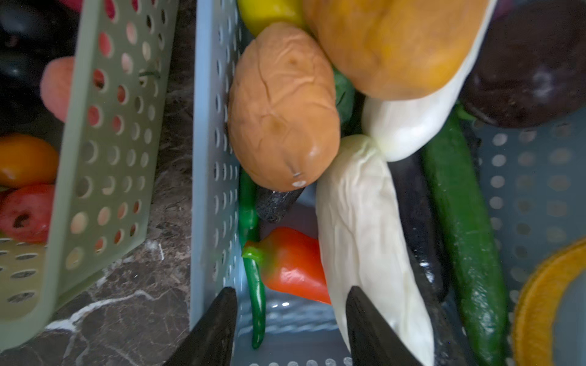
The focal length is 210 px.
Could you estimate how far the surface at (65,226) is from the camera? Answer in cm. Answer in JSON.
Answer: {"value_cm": 8.2}
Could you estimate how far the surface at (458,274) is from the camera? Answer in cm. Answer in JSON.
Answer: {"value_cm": 13.8}
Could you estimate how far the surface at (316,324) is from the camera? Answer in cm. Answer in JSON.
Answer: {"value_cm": 17.6}
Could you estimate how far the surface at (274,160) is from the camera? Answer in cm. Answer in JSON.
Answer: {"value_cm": 8.6}
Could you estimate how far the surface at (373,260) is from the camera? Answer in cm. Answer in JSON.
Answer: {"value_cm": 9.5}
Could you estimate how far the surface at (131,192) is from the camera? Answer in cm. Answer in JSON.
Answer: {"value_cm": 12.7}
